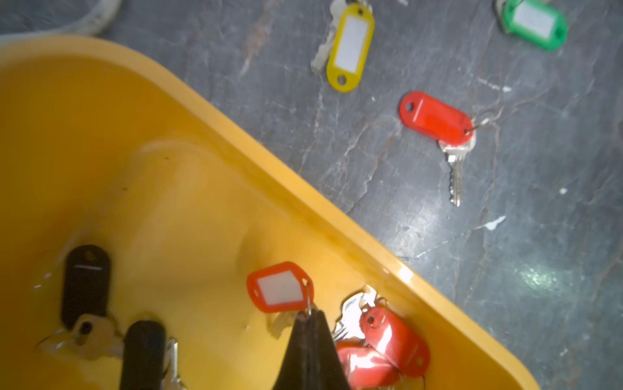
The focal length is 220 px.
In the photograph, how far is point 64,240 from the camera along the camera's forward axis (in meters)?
0.12

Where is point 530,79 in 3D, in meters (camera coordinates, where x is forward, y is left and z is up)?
(0.150, -0.152, 0.076)

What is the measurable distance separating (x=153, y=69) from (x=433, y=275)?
0.575ft

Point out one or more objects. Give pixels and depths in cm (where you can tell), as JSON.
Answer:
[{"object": "red-tagged key", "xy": [280, 287], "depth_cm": 11.4}, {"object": "storage box", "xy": [303, 202]}]

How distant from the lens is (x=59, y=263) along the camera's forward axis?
0.12 metres

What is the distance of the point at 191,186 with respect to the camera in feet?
0.42

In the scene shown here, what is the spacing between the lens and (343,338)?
0.14m

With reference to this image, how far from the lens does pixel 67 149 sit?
0.315ft

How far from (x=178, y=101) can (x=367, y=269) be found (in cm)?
12.2

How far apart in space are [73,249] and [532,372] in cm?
30.6

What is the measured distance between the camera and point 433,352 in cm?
13.5

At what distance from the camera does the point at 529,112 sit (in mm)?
150

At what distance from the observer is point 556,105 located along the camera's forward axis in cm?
15.2

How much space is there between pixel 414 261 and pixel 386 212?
0.04m

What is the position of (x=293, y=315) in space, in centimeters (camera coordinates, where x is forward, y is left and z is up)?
(13.1, 0.9, -6.7)
